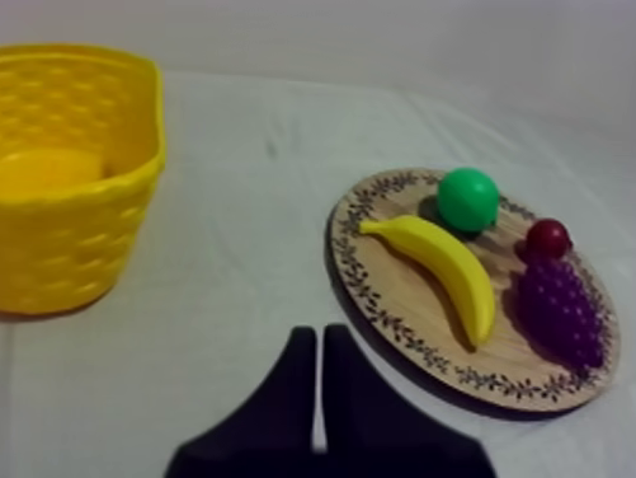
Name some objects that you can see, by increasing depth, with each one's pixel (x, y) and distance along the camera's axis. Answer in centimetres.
purple toy grapes: [556, 310], 38.8 cm
yellow toy banana: [465, 279], 39.8 cm
round wooden plate: [405, 303], 40.0 cm
green ball: [467, 198], 47.2 cm
small red ball: [550, 238], 47.7 cm

